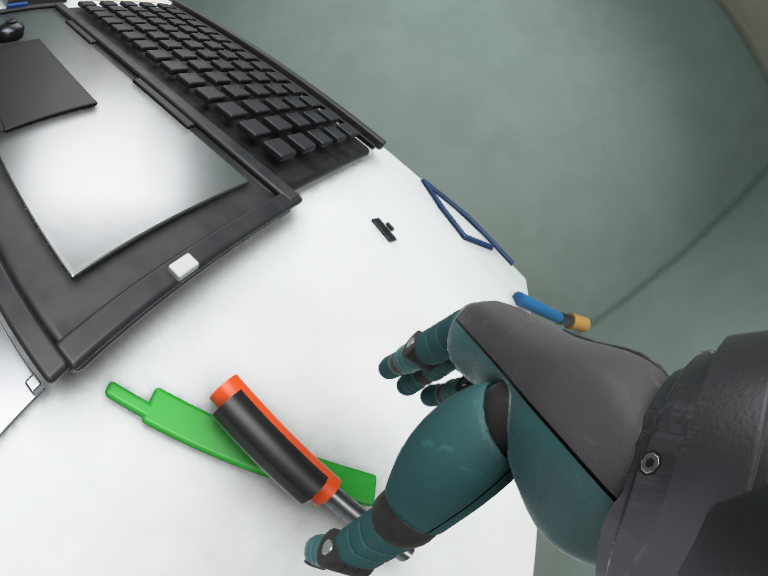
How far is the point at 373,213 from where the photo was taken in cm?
51.9

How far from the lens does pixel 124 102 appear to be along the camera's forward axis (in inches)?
10.86

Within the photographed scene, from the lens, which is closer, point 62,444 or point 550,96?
point 62,444

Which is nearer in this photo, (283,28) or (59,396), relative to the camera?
(59,396)

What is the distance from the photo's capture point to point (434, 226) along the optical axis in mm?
640

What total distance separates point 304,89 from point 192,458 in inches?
26.86

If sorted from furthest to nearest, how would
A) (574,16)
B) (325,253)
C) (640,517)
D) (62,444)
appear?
(574,16) > (325,253) > (62,444) > (640,517)

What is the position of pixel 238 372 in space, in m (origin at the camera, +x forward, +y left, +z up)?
(0.236, 0.110, -0.064)

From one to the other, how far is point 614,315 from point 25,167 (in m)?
2.401

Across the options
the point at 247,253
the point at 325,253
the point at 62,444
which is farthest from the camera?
the point at 325,253

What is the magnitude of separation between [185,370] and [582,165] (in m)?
1.896

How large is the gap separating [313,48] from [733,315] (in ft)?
8.480

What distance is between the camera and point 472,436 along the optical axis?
0.073 meters

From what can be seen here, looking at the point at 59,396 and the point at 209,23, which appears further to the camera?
the point at 209,23

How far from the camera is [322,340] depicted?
1.008 feet

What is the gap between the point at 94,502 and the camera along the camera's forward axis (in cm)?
11.6

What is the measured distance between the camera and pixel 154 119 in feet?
0.966

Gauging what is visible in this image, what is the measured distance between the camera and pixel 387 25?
4.643 feet

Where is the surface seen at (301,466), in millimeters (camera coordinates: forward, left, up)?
(186, 51, -110)

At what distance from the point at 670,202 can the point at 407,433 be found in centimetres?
204.3

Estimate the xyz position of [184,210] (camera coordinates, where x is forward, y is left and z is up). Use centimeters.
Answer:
(25.8, 17.5, 6.8)

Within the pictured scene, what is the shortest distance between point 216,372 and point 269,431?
0.069 metres

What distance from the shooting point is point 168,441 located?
0.171 meters
